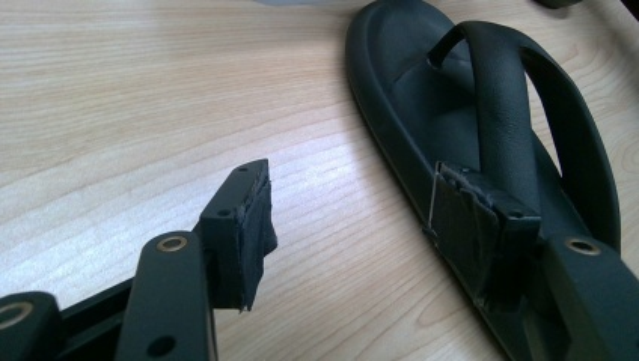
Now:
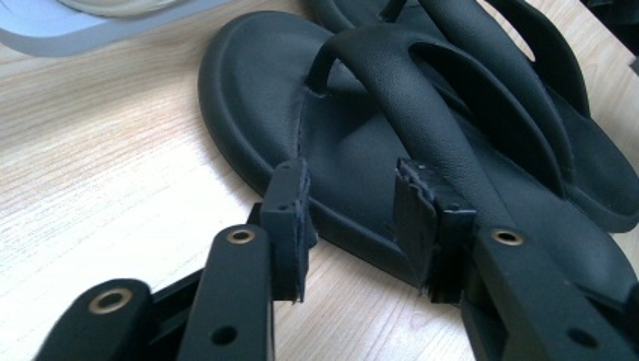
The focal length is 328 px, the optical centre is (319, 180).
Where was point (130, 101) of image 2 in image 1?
[306, 44]
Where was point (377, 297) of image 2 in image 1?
hidden
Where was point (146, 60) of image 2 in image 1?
[319, 21]
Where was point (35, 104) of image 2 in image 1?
[249, 29]
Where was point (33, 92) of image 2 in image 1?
[249, 22]
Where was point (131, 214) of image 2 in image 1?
[298, 116]
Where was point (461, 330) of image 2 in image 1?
hidden
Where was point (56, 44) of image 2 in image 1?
out of view
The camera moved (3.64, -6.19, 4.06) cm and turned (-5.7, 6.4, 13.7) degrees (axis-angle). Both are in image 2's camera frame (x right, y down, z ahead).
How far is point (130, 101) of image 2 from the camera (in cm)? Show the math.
In image 1: (306, 44)
Lens distortion: small
With the camera's turn undone = (306, 44) rotated by (5.7, -6.4, -13.7) degrees = (230, 14)
Parallax in x = 230 - 130 = 100 px
Pixels from centre = 230 - 319 = -89 px
Depth = (focal length × move right - pixels from centre × move ahead) / parallax = (328 × 3.64 - (-89) × 4.06) / 100 = (1193.92 - (-361.34)) / 100 = 1555.26 / 100 = 15.6 cm
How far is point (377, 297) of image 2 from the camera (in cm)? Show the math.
In image 1: hidden, so can't triangulate
Estimated depth ≈ 16.1 cm
